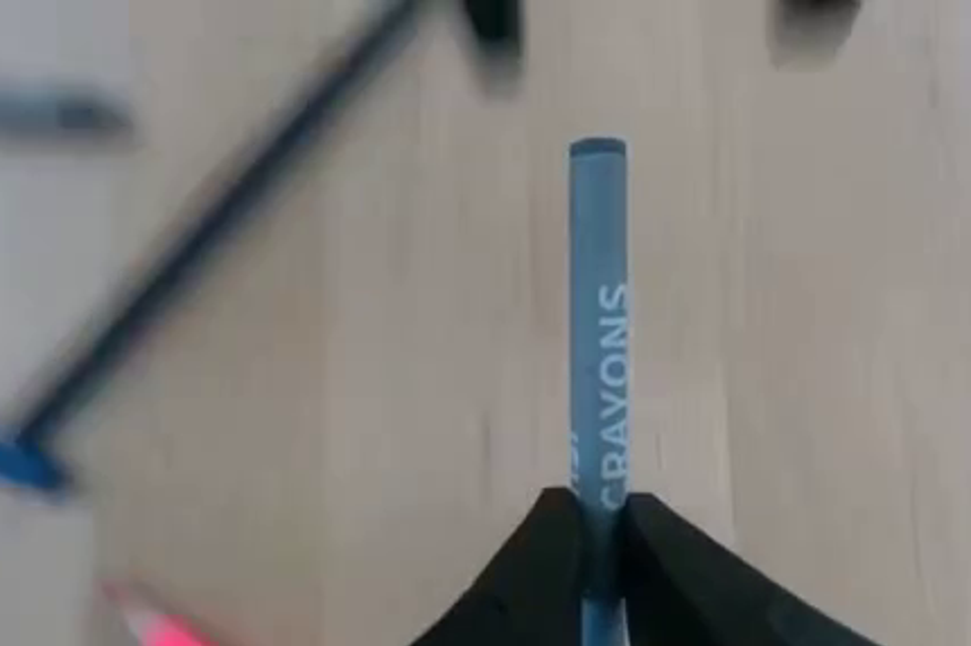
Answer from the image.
In the end effector frame, what up/down move lines me up with the grey-blue crayon at column 592, row 294 (inches)? up by 1.4
